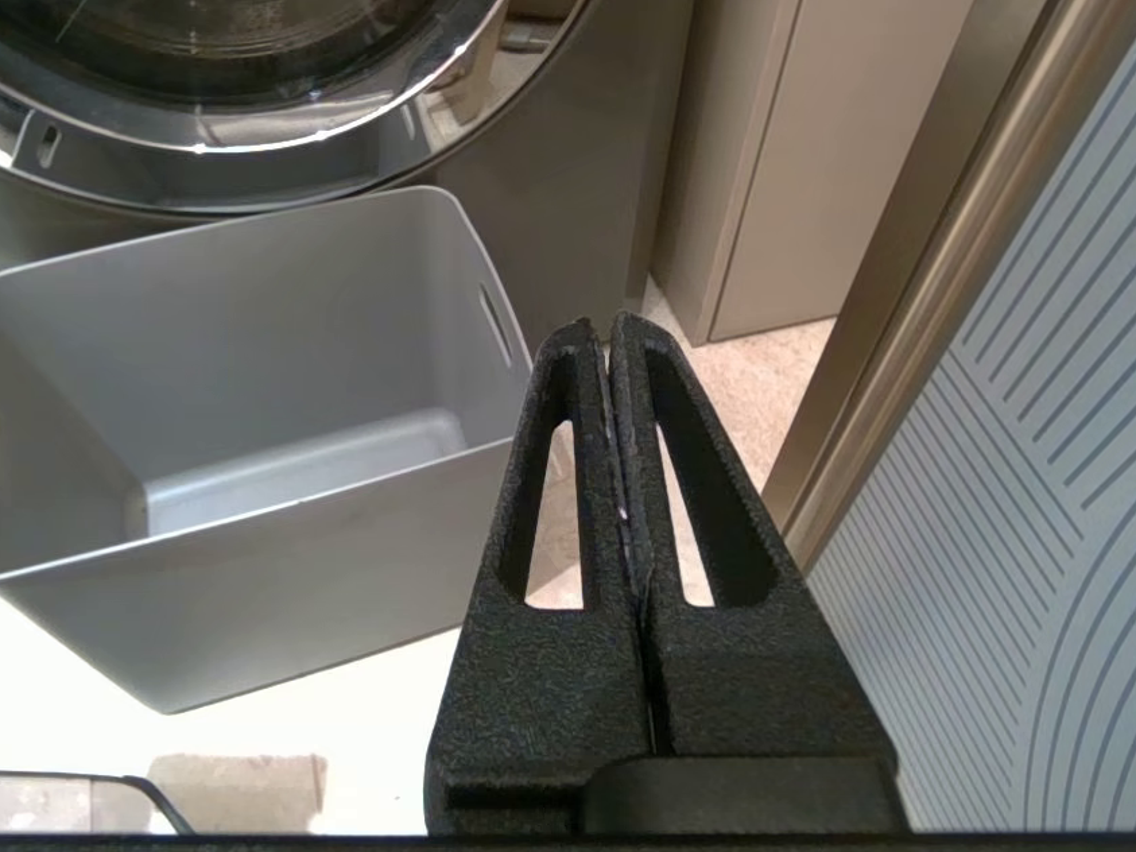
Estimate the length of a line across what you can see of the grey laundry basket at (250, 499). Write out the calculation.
Physical size ≈ 36.2 cm
Edge pixels: (191, 229), (290, 676)
Size in the image = sqrt((290 - 191)^2 + (676 - 229)^2) = 458 px
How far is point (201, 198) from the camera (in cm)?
63.2
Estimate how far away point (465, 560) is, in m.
0.65
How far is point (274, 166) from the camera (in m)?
0.62
